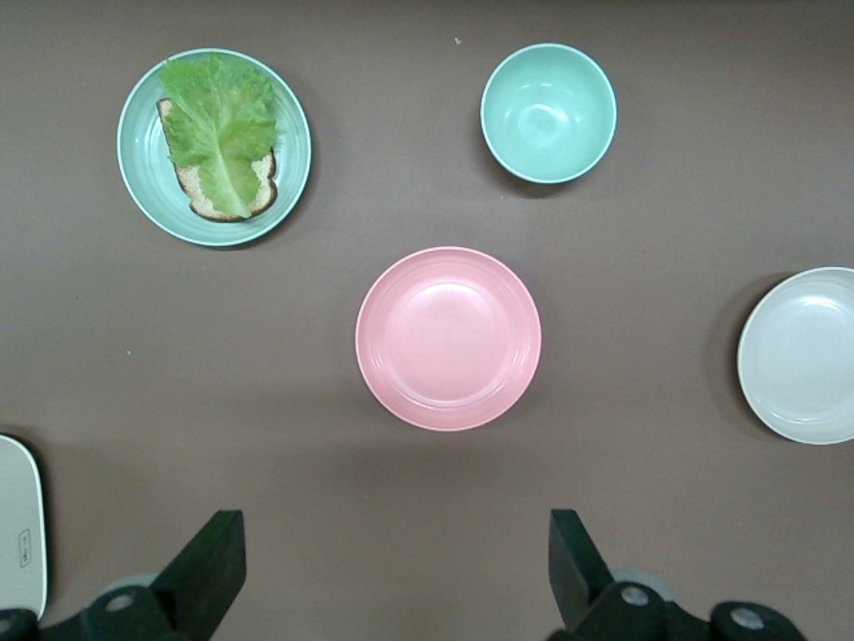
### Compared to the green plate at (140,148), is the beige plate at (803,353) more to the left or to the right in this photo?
Right.

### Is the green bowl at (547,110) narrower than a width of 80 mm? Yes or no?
No.

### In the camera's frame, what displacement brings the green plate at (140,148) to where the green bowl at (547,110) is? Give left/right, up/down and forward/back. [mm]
Right by 429 mm / up by 42 mm / forward by 5 mm.

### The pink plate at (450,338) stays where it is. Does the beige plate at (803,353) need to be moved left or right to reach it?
Left.

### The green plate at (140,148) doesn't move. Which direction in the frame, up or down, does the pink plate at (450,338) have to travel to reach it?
Up.

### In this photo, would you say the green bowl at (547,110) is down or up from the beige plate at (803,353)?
Up.

